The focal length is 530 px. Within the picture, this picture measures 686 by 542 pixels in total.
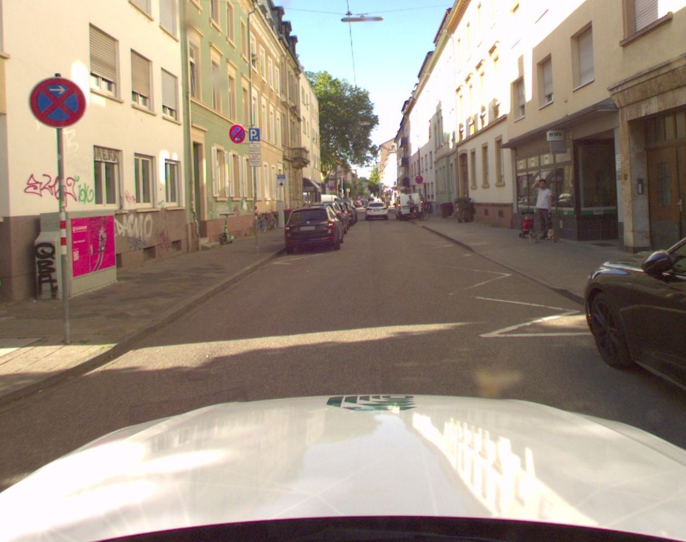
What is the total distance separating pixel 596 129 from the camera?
12.8 meters

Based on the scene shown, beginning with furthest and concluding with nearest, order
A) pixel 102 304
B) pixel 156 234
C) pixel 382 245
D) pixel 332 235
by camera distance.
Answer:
pixel 382 245 → pixel 332 235 → pixel 156 234 → pixel 102 304

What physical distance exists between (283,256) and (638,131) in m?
10.4

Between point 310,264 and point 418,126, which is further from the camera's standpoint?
point 418,126

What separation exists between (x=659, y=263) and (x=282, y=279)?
331 inches

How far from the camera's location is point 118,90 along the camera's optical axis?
12.6 m

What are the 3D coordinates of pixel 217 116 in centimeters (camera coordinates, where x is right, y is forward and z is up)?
(-493, 2057, 604)

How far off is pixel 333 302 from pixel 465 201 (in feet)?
70.2

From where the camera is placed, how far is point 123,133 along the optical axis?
41.8 feet

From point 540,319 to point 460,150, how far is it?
1044 inches

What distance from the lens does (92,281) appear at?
10.3m

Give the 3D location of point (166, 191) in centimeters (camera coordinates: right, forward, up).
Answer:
(-523, 1589, 236)

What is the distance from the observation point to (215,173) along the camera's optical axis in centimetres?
2013

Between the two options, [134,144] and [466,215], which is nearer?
[134,144]

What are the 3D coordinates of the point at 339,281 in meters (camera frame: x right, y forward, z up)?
(-0.04, 10.39, -0.17)

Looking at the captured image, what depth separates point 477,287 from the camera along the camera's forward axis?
9.03m

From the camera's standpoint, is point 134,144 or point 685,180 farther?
point 134,144

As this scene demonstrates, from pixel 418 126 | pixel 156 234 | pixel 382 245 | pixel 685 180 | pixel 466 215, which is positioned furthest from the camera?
pixel 418 126

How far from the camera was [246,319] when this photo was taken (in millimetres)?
7700

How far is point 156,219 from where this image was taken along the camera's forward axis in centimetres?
1488

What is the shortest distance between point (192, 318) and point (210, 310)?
1.20 feet

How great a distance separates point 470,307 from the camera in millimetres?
7592

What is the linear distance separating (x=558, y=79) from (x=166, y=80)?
11.7 m
